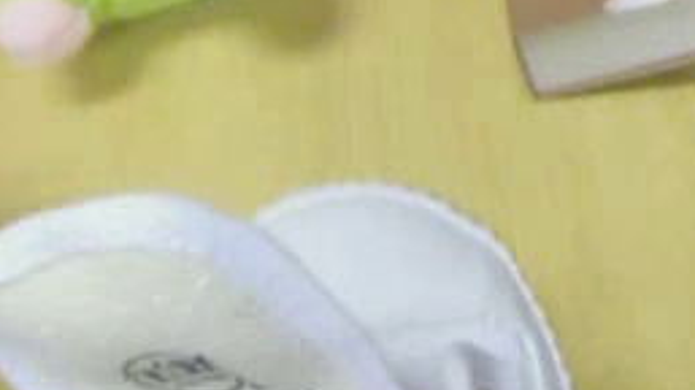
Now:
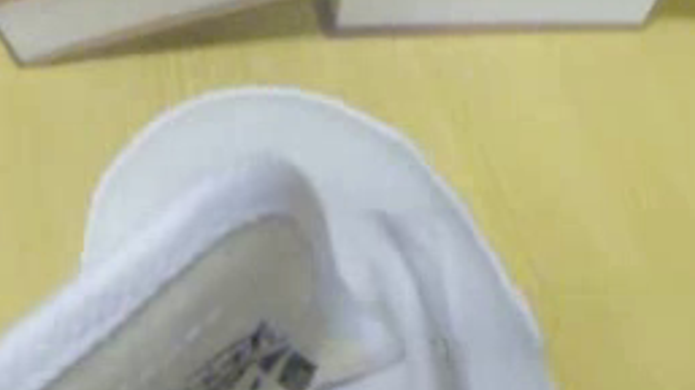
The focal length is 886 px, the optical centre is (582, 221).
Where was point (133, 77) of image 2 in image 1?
[653, 111]
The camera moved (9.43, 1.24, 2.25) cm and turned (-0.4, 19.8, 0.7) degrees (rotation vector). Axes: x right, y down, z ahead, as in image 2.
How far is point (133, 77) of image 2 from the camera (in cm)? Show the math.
Match in image 1: (653, 111)
Lens distortion: too large to triangulate
Estimated depth ≈ 32.8 cm
